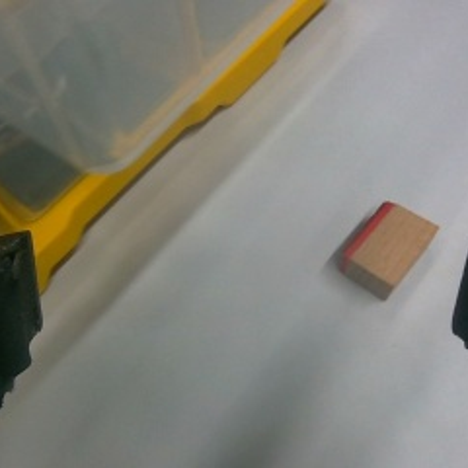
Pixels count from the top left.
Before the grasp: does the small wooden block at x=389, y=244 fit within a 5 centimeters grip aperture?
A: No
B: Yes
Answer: B
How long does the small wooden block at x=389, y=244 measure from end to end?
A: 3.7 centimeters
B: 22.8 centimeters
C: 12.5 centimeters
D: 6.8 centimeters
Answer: A
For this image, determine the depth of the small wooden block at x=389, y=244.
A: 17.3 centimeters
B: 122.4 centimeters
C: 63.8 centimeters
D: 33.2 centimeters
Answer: A
